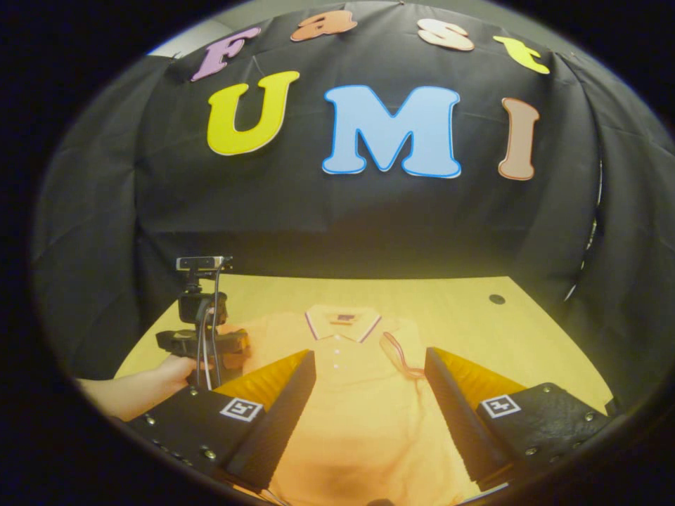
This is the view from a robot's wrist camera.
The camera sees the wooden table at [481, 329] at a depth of 16.7 inches.
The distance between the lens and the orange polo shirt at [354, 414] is 10.4 inches.
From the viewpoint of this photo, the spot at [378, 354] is 15.5 inches away.
